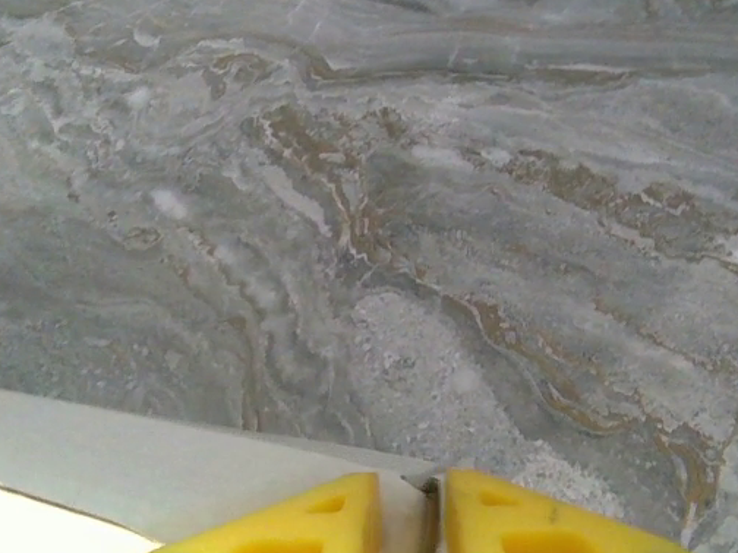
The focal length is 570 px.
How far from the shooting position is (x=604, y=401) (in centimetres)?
22.8

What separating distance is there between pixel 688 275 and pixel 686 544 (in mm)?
119

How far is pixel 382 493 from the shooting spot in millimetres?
90

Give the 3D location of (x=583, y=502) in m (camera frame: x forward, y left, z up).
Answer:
(0.208, -0.081, -0.085)

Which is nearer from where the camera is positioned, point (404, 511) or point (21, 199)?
point (404, 511)

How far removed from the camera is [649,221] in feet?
0.900

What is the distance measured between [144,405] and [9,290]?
11.8 cm

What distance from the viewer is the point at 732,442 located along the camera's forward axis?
210mm

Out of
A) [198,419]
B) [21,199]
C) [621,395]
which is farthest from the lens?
[21,199]

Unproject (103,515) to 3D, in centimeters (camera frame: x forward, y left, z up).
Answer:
(8.9, 4.1, -3.7)

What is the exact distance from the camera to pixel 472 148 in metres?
0.322

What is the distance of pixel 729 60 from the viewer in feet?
1.082

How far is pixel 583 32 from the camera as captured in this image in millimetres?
365

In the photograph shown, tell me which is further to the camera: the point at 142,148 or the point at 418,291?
the point at 142,148

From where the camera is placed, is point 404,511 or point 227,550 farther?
point 404,511

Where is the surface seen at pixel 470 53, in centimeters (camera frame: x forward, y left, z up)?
(37.1, -6.7, 14.6)

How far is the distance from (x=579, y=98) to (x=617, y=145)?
0.043 meters

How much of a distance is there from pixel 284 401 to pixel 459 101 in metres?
0.207

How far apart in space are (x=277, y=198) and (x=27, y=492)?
0.243 m

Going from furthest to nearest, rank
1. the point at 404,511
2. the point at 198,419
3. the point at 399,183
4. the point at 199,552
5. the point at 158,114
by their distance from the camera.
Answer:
the point at 158,114 → the point at 399,183 → the point at 198,419 → the point at 404,511 → the point at 199,552

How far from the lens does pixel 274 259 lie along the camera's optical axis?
0.984 ft

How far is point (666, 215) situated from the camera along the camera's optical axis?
0.274 m

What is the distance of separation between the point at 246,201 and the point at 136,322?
8.8 centimetres
